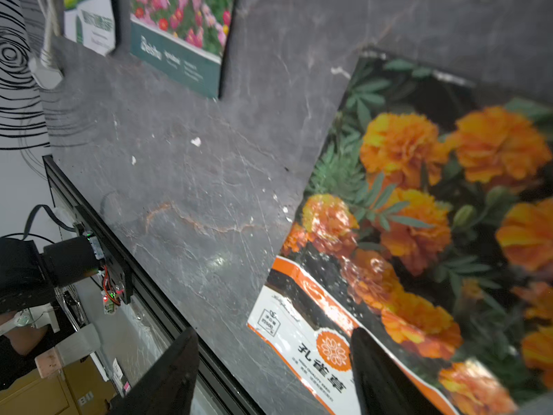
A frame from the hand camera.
Sideways distance, fingertips to the flat marigold packet located at [417, 215]?
(A) left 5.7 cm
(B) right 5.7 cm
(B)
How far to go forward till I'm level with the flat marigold packet located at [417, 215]?
(A) 2.0 cm
(B) 8.8 cm
(C) 4.2 cm
(A)
how far is the flat marigold packet located at [417, 215] off the gripper line vertically in the hand cam
(A) up 4.3 cm
(B) down 4.3 cm
(A)
